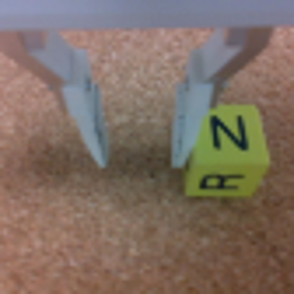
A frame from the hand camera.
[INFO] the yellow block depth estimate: 0.16 m.
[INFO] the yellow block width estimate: 0.03 m.
